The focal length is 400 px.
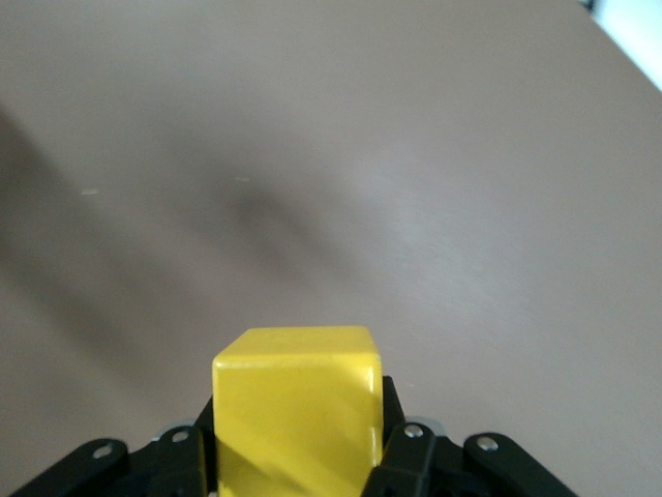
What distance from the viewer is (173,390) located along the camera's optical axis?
398 mm

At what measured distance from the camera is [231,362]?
4.66 inches

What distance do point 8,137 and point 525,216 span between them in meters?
0.496

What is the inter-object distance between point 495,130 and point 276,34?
0.216m

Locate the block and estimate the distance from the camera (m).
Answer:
(298, 405), 0.117 m

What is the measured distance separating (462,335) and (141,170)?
1.125 ft

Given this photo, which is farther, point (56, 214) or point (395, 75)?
point (56, 214)

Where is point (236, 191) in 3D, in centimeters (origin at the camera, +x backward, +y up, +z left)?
(-37.6, 5.5, 9.1)

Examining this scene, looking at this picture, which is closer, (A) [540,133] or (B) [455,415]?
(A) [540,133]

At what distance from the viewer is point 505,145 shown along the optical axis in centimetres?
35.7

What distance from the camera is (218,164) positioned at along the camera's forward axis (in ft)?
1.229

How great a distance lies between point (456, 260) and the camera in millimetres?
369

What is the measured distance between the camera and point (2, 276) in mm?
398

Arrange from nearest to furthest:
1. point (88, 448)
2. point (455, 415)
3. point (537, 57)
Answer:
point (88, 448), point (537, 57), point (455, 415)

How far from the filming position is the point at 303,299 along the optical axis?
0.382 meters

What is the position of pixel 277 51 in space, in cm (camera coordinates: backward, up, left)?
(-36.2, 18.1, 5.1)

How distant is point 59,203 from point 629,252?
53.8 cm

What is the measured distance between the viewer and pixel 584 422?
0.376 meters
